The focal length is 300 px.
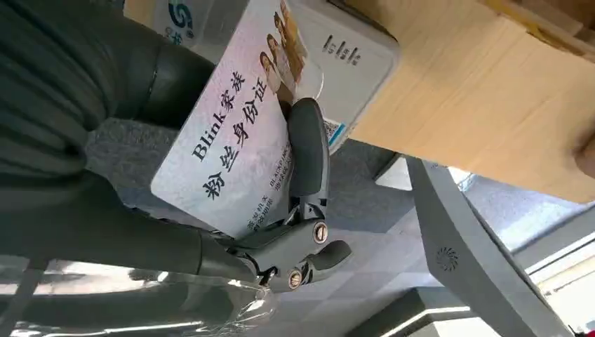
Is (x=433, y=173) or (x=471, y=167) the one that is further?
(x=433, y=173)

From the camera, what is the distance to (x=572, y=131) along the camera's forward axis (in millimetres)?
312

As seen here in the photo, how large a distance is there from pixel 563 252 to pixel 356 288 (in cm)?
183.7

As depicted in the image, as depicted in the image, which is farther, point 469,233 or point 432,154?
point 469,233

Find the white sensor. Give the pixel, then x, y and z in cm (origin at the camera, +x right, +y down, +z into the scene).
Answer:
(344, 53), at (2.4, -6.1, 15.8)

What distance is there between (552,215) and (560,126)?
276.3 cm

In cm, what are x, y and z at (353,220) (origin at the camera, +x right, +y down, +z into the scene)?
(32.0, 28.3, 173.9)

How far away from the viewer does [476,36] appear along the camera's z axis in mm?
202

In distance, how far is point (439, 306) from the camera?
109.61 inches

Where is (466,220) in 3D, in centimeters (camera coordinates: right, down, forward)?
(68.3, 20.0, 122.0)

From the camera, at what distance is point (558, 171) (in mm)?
364

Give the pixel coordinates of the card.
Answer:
(239, 134)

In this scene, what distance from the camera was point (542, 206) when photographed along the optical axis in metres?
2.222

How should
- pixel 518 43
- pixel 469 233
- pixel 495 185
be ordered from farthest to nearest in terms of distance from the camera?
1. pixel 495 185
2. pixel 469 233
3. pixel 518 43

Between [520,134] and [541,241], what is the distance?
10.301 ft

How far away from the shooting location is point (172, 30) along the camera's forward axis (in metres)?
0.134

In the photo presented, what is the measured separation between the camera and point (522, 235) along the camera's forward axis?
8.393 feet

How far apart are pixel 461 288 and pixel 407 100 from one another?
3.577 ft

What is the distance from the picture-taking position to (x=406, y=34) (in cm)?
18.9
